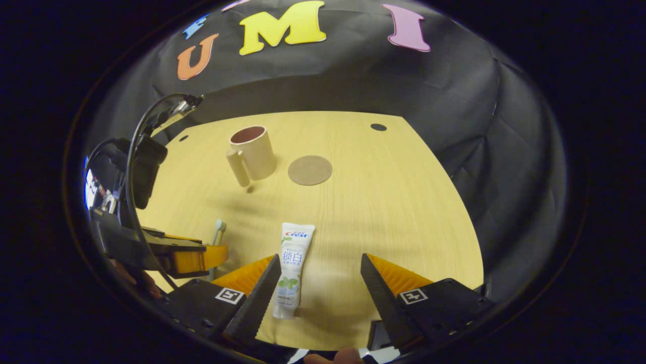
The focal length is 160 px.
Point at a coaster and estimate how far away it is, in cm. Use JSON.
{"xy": [310, 168], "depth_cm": 34.2}
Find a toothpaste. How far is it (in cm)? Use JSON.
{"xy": [297, 233], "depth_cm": 22.1}
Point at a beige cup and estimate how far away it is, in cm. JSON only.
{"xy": [250, 155], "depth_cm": 27.5}
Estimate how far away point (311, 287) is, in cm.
18.0
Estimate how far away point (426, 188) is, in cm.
30.4
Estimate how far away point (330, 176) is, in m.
0.327
